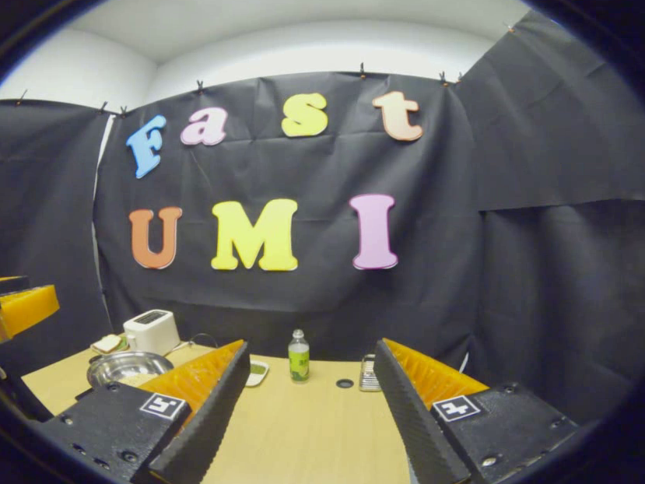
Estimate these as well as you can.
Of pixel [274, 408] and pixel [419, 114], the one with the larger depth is pixel [419, 114].
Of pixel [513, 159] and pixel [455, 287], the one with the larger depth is pixel [455, 287].
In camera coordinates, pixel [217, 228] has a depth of 93.9 cm.
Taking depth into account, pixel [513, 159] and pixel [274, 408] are 116.2 cm apart.
